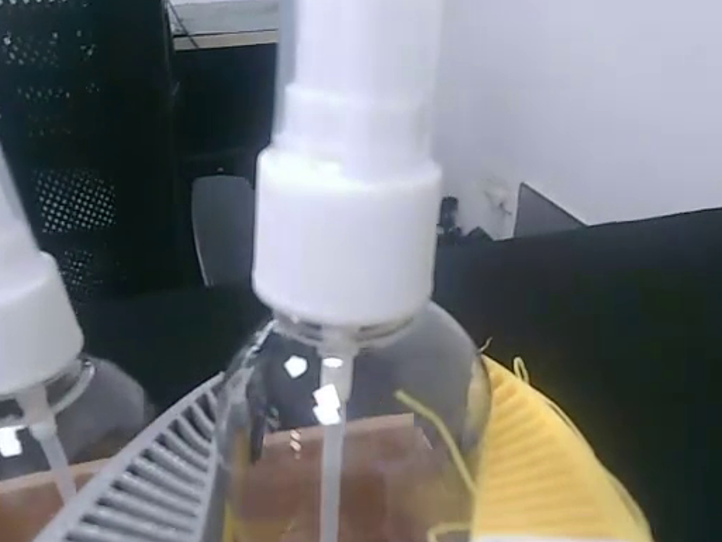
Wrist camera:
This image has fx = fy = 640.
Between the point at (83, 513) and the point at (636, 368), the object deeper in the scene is the point at (636, 368).
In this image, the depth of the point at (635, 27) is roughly 1037 mm.
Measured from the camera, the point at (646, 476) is 244 mm away.
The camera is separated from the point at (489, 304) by 351 mm.
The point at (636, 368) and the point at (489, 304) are 81 mm apart.
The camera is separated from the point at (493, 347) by 317 mm.
